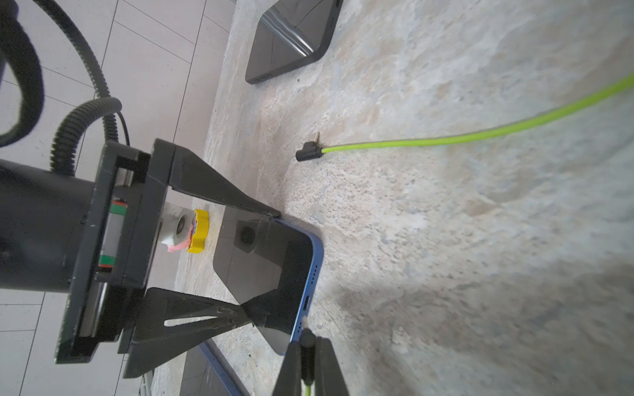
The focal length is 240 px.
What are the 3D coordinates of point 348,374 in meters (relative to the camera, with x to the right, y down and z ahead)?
(0.015, 0.077, 0.106)

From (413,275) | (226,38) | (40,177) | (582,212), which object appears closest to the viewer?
(582,212)

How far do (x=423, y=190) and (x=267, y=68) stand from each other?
20.9cm

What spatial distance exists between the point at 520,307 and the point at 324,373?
61 millimetres

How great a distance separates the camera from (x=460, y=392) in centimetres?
7.5

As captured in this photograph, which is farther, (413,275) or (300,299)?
(300,299)

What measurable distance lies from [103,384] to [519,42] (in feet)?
2.169

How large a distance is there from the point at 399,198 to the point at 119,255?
0.139m

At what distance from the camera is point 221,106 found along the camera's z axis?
1.295ft

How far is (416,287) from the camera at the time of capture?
0.094 metres

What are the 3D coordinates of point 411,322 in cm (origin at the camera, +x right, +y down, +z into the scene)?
(3.7, 4.6, 9.1)

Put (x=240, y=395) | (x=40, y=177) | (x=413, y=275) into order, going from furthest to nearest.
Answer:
(x=240, y=395)
(x=40, y=177)
(x=413, y=275)

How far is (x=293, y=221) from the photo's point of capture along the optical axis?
167 mm

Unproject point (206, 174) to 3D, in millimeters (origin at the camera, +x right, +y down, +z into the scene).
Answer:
(-63, -12, 133)

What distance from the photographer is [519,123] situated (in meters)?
0.082

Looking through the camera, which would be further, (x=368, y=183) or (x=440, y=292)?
(x=368, y=183)

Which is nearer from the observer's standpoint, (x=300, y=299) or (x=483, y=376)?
(x=483, y=376)

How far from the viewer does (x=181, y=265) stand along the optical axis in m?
0.380

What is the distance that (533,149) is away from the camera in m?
0.078

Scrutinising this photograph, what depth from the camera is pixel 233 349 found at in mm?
190

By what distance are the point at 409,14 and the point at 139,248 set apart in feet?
0.587

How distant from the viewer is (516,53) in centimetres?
8.9
